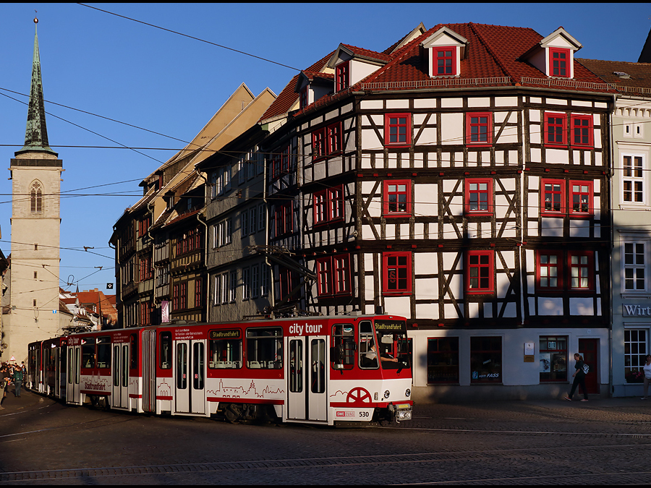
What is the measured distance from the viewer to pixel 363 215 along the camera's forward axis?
109 feet

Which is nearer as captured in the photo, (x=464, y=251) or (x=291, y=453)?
(x=291, y=453)

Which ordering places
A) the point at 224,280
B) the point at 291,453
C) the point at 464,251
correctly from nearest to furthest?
the point at 291,453
the point at 464,251
the point at 224,280

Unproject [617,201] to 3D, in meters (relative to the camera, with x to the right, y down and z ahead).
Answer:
(11.37, -1.66, 33.80)

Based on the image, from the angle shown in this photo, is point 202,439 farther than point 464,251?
No

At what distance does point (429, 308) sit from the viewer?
106 ft

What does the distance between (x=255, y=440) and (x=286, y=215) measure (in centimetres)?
2039

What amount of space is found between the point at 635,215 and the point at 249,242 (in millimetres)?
18977

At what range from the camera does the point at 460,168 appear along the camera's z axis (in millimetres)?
32623

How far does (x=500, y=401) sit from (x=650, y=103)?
13143 mm

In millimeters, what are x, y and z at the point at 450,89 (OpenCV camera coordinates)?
(4713, -5813, 32625)

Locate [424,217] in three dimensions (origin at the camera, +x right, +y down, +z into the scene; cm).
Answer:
(372, -98, 3273)

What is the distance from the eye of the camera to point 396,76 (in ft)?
111

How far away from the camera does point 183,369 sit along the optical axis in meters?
26.4

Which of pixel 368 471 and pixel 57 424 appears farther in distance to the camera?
pixel 57 424

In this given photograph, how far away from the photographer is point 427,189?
32850mm

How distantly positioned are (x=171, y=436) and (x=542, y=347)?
17.2 metres

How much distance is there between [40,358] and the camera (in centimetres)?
4397

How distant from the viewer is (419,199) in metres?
32.8

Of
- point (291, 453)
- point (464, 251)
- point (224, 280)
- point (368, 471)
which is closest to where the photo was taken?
point (368, 471)

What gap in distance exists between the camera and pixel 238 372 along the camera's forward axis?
24236 mm

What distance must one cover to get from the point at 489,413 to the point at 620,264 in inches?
407

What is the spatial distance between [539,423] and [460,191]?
38.4 ft
